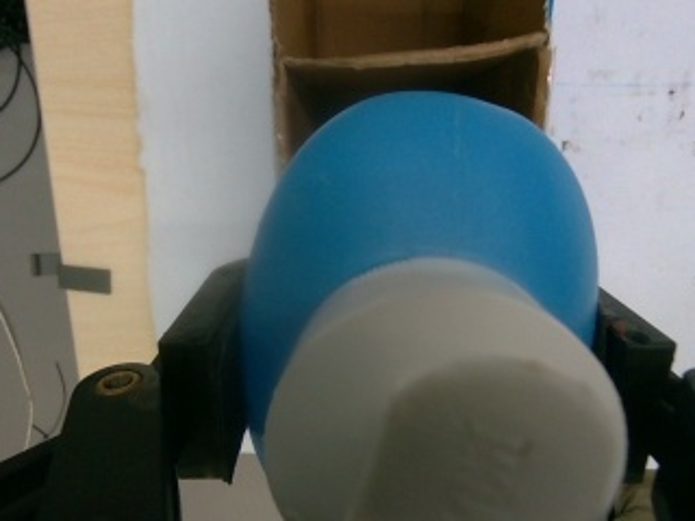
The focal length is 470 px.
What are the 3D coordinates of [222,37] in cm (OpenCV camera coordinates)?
(-8.9, -15.9, 33.6)

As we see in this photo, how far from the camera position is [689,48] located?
315 mm

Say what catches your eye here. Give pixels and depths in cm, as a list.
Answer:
- white cap [448, 415]: 5.3 cm

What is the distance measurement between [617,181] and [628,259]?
5.9cm

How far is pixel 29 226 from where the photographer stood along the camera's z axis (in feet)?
3.692

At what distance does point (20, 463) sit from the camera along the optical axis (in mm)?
65

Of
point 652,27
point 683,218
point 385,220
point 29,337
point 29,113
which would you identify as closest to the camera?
point 385,220

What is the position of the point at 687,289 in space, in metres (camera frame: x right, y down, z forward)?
(0.255, 0.022, 0.353)

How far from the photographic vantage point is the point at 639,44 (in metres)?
0.316

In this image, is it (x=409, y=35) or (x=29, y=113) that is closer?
(x=409, y=35)

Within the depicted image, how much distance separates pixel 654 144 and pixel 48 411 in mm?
1462

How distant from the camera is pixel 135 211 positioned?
1.273 feet

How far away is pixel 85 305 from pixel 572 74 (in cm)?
43.0

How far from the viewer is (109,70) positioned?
35.7 cm

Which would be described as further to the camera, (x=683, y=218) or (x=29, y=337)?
(x=29, y=337)

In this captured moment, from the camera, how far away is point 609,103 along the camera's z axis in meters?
0.325

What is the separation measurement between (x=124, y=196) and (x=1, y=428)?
4.238 feet

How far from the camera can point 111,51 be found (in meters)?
0.353
